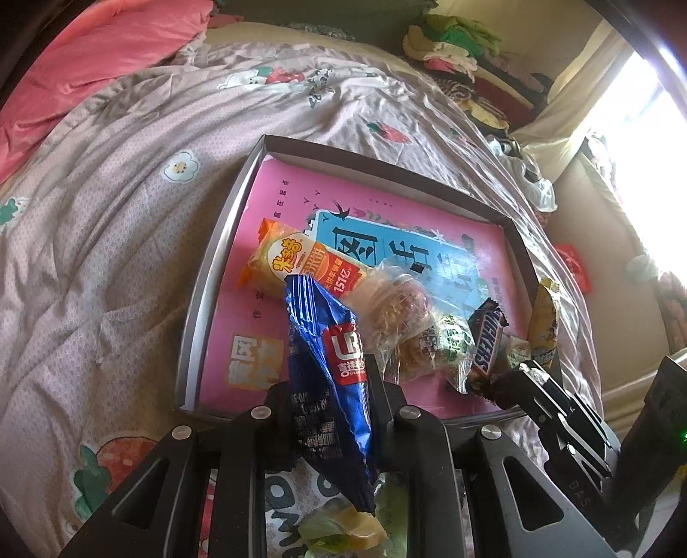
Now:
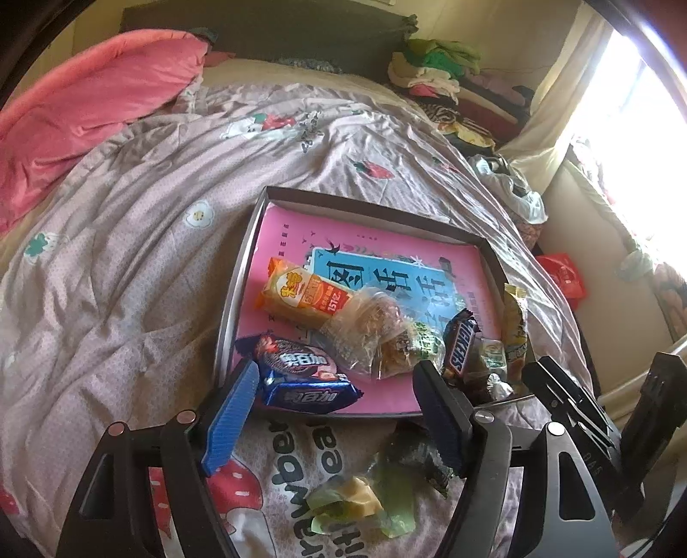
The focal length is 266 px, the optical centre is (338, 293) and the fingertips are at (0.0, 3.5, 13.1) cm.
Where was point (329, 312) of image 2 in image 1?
[335, 293]
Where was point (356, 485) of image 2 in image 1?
[358, 515]
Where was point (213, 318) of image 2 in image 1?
[184, 294]
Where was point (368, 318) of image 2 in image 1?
[387, 309]
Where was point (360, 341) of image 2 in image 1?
[374, 340]
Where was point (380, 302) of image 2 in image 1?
[405, 289]
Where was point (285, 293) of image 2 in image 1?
[279, 266]
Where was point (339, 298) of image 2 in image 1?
[349, 275]
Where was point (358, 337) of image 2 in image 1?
[372, 334]
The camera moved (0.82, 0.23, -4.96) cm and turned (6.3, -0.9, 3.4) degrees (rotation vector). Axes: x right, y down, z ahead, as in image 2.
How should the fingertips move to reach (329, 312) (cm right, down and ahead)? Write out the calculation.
Same point in image 1: (335, 293)
Lens distortion: small
Without the rotation = (335, 293) rotated by (-6.3, 0.9, -3.4) degrees = (340, 322)
Shift in x = 340 - 329 = 11 px
Pixels from centre = 340 - 338 = 2 px
Depth = (focal length * move right - pixels from centre * move ahead) / shift = (266 * 0.82 - 2 * (-4.96)) / 11 = (218.12 - (-9.92)) / 11 = 228.04 / 11 = 20.7 cm
Right of the camera = (x - centre x) * depth / focal length = (329 - 338) * 20.7 / 266 = -0.7 cm
Down from the camera = (y - centre y) * depth / focal length = (312 - 293) * 20.7 / 266 = 1.5 cm
Offset = (right, down, depth) - fingertips = (-0.7, 1.5, 20.7) - (0.0, 3.5, 13.1) = (-0.7, -2.0, 7.6) cm
Between the fingers? no
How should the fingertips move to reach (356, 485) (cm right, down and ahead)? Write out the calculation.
Same point in image 1: (358, 515)
Lens distortion: too large to triangulate
Depth: about 14.1 cm
Right of the camera: about 1.2 cm
Down from the camera: about 12.6 cm
Offset = (right, down, depth) - fingertips = (1.2, 12.6, 14.1) - (0.0, 3.5, 13.1) = (1.2, 9.1, 1.0) cm
Between the fingers? no
